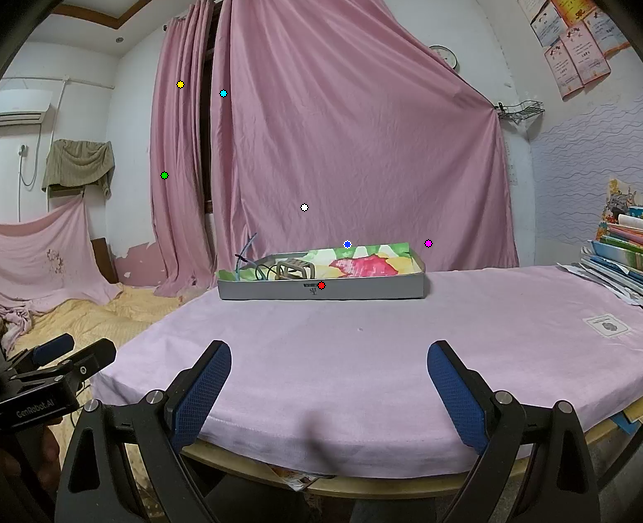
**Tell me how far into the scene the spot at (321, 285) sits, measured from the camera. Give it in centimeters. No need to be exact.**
37 centimetres from the camera.

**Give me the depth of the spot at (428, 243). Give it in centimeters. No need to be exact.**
It's about 113 centimetres away.

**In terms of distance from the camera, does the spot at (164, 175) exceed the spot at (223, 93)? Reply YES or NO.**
YES.

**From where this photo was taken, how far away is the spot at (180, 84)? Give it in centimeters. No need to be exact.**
Its depth is about 125 centimetres.

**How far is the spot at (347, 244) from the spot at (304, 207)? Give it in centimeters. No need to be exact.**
Close to 27 centimetres.

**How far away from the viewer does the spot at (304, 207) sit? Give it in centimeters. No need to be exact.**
About 122 centimetres from the camera.

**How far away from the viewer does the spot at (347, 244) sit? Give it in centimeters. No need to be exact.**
Approximately 121 centimetres.

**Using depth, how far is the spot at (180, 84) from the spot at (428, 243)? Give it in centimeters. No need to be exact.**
Straight line: 189 centimetres.

